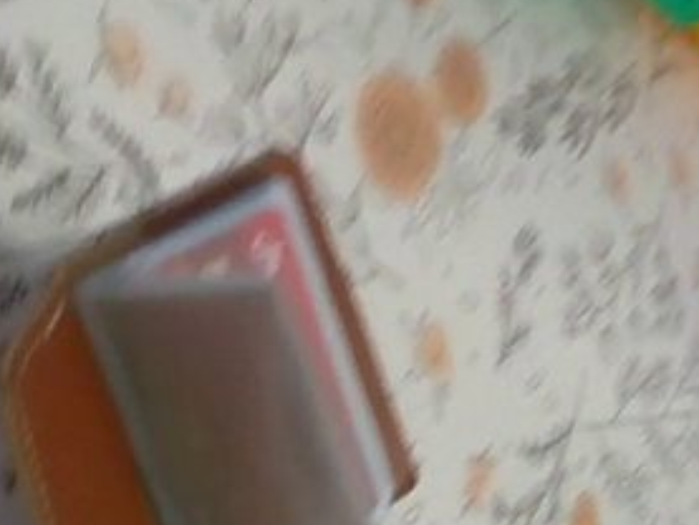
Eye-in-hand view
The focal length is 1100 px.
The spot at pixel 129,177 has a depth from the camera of 25.9 cm.
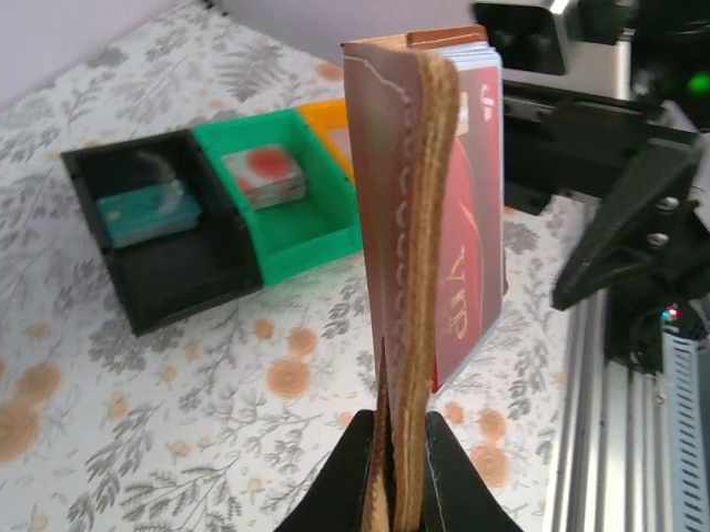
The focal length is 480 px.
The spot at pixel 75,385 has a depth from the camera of 41.8 cm.
